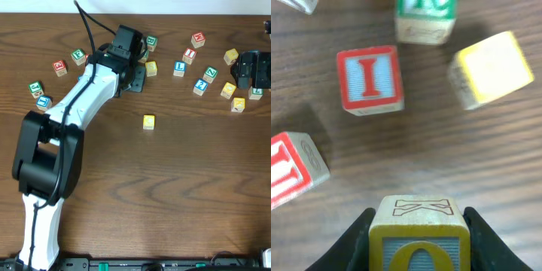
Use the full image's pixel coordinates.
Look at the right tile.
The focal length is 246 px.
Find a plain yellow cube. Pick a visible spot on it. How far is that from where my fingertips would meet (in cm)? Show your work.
Where the fingertips would meet: at (412, 222), depth ≈ 9.5 cm
Plain yellow cube: at (491, 69), depth ≈ 12.7 cm
Ahead = object depth - fingertip depth = 12.7 - 9.5 = 3.2 cm
Right of the fingertips ≈ 4.0 cm
Down from the fingertips ≈ -6.8 cm
Straight-line distance = √(ahead² + right² + down²) = √(3.2² + 4.0² + (-6.8)²) = 8.5 cm
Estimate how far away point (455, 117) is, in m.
0.16
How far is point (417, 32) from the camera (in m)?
0.14
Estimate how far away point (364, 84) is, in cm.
12.3
